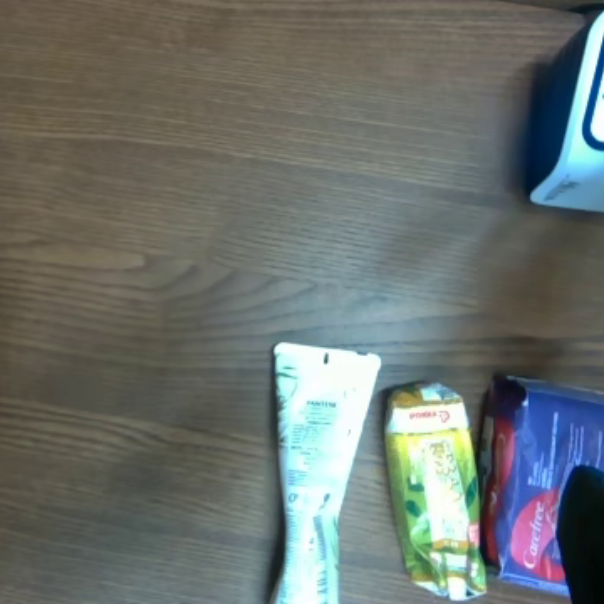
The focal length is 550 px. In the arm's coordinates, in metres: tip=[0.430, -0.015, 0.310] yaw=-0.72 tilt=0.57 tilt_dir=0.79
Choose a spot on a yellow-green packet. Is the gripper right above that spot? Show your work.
Yellow-green packet: pixel (428, 442)
Spot straight below the gripper: (249, 396)
Error right in the image ≈ 0.121 m
Error up in the image ≈ -0.027 m
Image right, in the arm's axes = (cos(yaw), sin(yaw)) = (cos(-0.72), sin(-0.72)) = (0.752, -0.659)
Image up, in the arm's axes = (-sin(yaw), cos(yaw)) = (0.659, 0.752)
Move = error right · image right + error up · image up = 0.121 · (0.752, -0.659) + (-0.027) · (0.659, 0.752) = (0.073, -0.100) m
New position = tip + move = (0.430, -0.015) + (0.073, -0.100) = (0.503, -0.115) m
Distance to move = √(0.073² + (-0.100)²) = 0.124 m
Lined up (within 0.02 m)? 0.124 ≥ 0.02, so no
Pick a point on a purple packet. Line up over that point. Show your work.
Purple packet: pixel (559, 428)
Spot straight below the gripper: (249, 396)
Error right in the image ≈ 0.201 m
Error up in the image ≈ -0.017 m
Image right, in the arm's axes = (cos(yaw), sin(yaw)) = (cos(-0.72), sin(-0.72)) = (0.752, -0.659)
Image up, in the arm's axes = (-sin(yaw), cos(yaw)) = (0.659, 0.752)
Move = error right · image right + error up · image up = 0.201 · (0.752, -0.659) + (-0.017) · (0.659, 0.752) = (0.140, -0.145) m
New position = tip + move = (0.430, -0.015) + (0.140, -0.145) = (0.570, -0.160) m
Distance to move = √(0.140² + (-0.145)²) = 0.202 m
Lined up before the move (within 0.02 m)? 0.202 ≥ 0.02, so no
